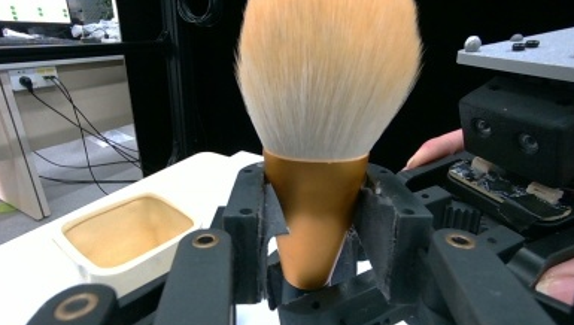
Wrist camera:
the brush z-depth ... 0.071 meters
